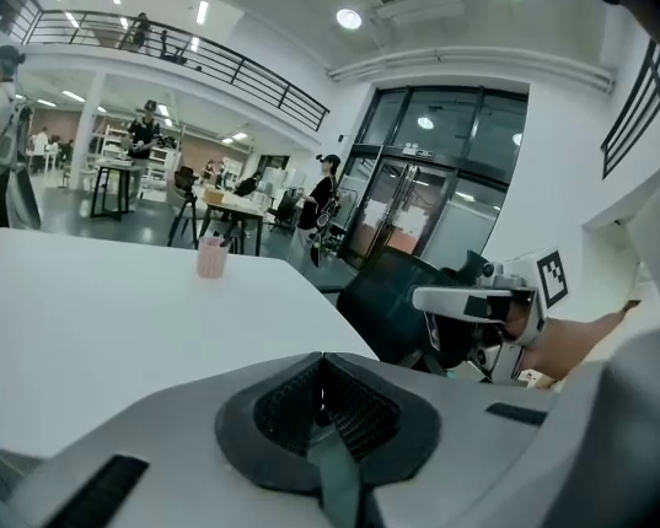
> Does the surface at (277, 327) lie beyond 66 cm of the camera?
no
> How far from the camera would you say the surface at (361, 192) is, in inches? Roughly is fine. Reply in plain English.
The distance between the lens and the surface at (361, 192) is 159 in.
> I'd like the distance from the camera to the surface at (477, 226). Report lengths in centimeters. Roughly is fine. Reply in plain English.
The distance between the lens and the surface at (477, 226) is 256 cm.
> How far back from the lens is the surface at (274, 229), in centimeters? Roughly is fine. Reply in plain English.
Looking through the camera, the surface at (274, 229) is about 457 cm away.
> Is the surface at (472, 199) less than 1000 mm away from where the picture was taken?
no
